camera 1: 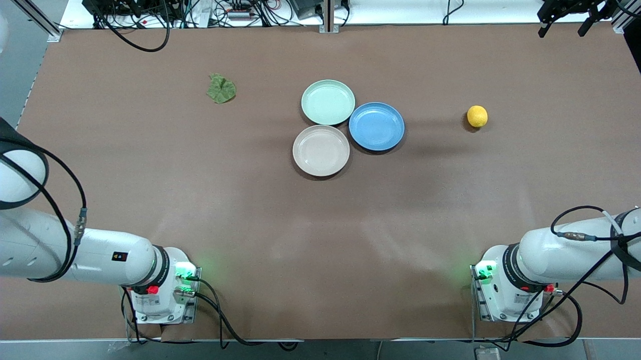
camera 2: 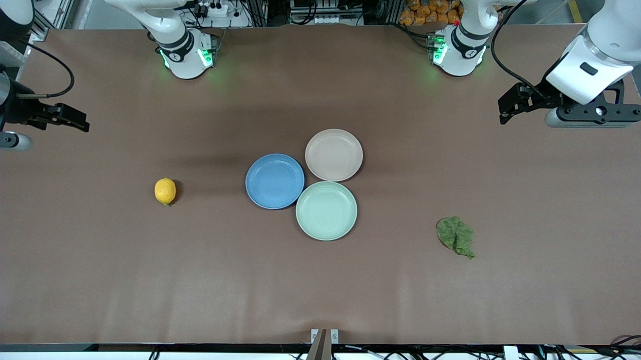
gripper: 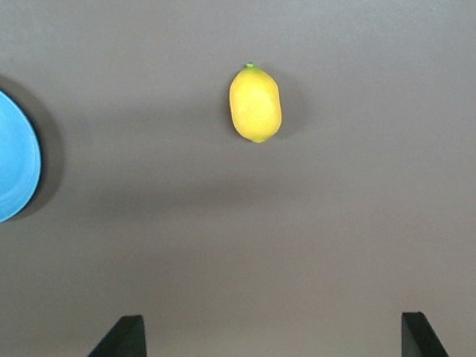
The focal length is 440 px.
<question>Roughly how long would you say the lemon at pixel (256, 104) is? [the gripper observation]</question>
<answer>Roughly 3.7 inches at its longest.</answer>
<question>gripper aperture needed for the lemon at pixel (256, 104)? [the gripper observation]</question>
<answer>2.3 inches, roughly.</answer>
